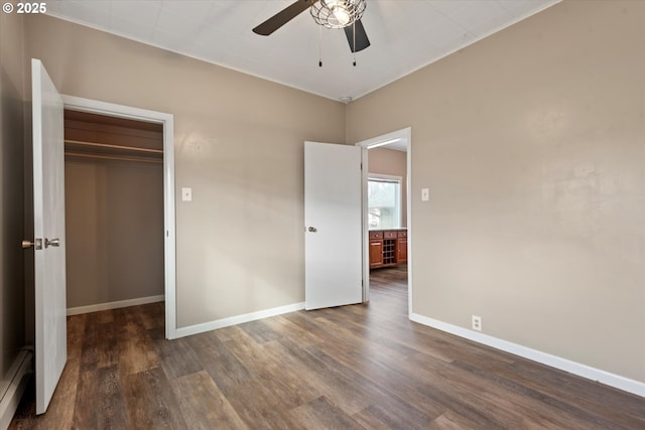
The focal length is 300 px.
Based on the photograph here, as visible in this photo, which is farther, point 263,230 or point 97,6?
point 263,230

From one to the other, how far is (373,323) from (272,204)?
1.72 meters

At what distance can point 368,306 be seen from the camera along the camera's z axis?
3.78 meters

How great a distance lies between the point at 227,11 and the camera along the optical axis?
229 cm

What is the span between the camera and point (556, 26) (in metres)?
2.19

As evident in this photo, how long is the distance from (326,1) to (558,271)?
244 centimetres

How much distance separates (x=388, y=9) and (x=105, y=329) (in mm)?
3905

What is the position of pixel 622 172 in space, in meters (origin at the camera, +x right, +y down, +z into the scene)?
(1.96, -0.28, 1.94)

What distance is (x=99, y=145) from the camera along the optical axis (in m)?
3.28

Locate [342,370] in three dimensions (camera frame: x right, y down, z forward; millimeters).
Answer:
(146, 1152, 2203)

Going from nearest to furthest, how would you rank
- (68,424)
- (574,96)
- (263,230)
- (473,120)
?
1. (68,424)
2. (574,96)
3. (473,120)
4. (263,230)

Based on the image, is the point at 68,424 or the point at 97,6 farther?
the point at 97,6

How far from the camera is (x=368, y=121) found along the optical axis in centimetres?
379

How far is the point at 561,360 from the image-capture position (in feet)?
7.18

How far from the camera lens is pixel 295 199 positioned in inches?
143

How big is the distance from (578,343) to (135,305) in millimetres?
4568

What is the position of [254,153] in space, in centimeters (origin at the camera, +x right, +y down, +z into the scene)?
(-76, -68, 330)

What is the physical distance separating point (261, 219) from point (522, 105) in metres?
2.66

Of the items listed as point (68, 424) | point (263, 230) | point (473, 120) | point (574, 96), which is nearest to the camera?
point (68, 424)

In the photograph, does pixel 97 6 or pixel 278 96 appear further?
pixel 278 96

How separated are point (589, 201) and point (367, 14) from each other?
6.97ft

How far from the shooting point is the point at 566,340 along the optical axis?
217 cm

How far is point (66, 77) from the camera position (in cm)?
236
